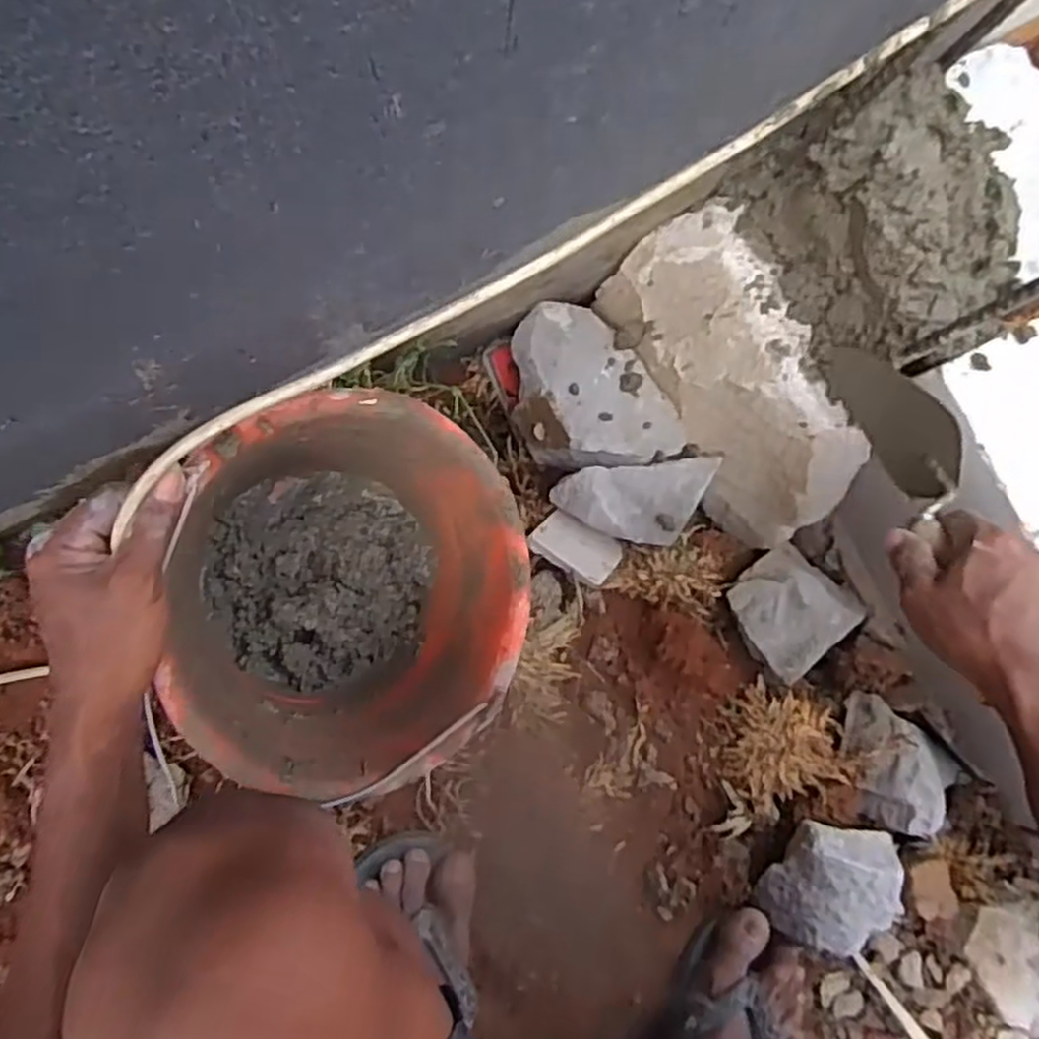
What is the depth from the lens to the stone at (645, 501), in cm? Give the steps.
Edges: (549, 493), (714, 476)
Actual span across the line of sight ≈ 15.1 cm
Apparent span = √((714 − 549)² + (493 − 476)²) = 166 px
Focal length ≈ 790 px
Distance from the camera = focal length × actual span ÷ apparent span = 790 × 15.1 ÷ 166 = 71.9 cm
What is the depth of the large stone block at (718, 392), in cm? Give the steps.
Edges: (653, 232), (816, 522)
Actual span across the line of sight ≈ 30.0 cm
Apparent span = √((816 − 653)² + (522 − 232)²) = 333 px
Distance from the camera = focal length × actual span ÷ apparent span = 790 × 30.0 ÷ 333 = 71.2 cm
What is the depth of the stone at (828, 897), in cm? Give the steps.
Edges: (754, 889), (902, 889)
Actual span across the line of sight ≈ 12.3 cm
Apparent span = 902 − 754 = 148 px
Distance from the camera = focal length × actual span ÷ apparent span = 790 × 12.3 ÷ 148 = 65.7 cm
